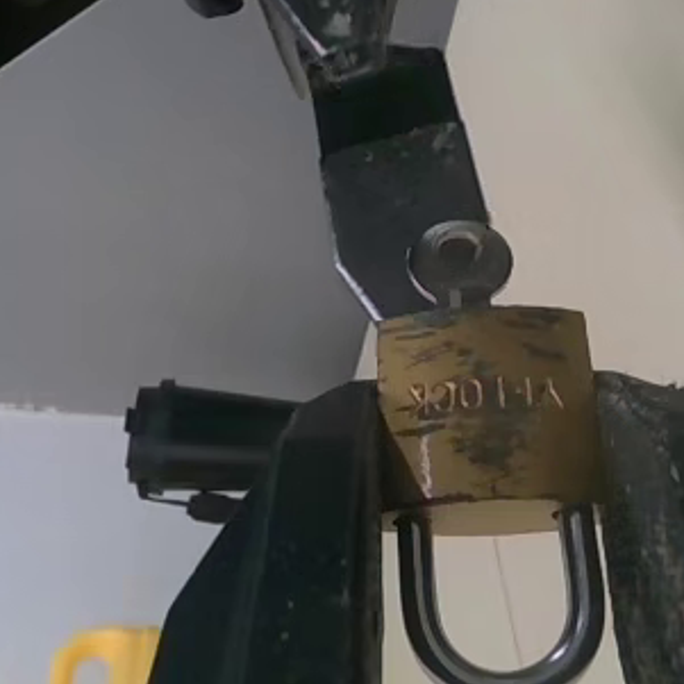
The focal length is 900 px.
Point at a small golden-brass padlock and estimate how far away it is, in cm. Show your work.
Pixel: (487, 389)
Endpoints: (388, 425), (594, 416)
Size in pixels = √((594 − 388)² + (425 − 416)²) = 206 px
True size ≈ 2.1 cm
Distance = focal length × true size / size in pixels = 900 × 2.1 / 206 = 9.2 cm
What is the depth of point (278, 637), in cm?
6.2
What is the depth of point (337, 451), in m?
0.080
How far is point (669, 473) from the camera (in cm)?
7.3
